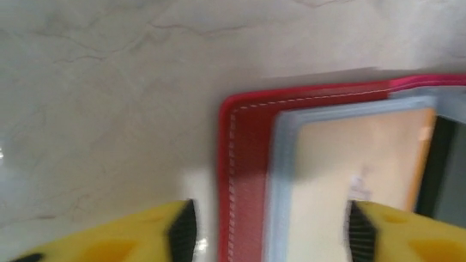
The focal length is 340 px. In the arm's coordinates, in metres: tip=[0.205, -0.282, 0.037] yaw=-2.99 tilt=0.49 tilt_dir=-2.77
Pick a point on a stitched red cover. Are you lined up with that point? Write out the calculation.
Stitched red cover: pixel (246, 113)
Spot straight below the gripper: (252, 193)
Offset right in the image ≈ -0.001 m
Offset up in the image ≈ 0.026 m
Image right, in the arm's axes = (cos(yaw), sin(yaw)) = (cos(-2.99), sin(-2.99)) = (-0.989, -0.151)
Image up, in the arm's axes = (-sin(yaw), cos(yaw)) = (0.151, -0.989)
Move = offset right · image right + offset up · image up = -0.001 · (-0.989, -0.151) + 0.026 · (0.151, -0.989) = (0.005, -0.026) m
New position = tip + move = (0.205, -0.282) + (0.005, -0.026) = (0.210, -0.308) m
Distance to move = √(0.005² + (-0.026)²) = 0.026 m
Lined up (within 0.02 m)? 0.026 ≥ 0.02, so no
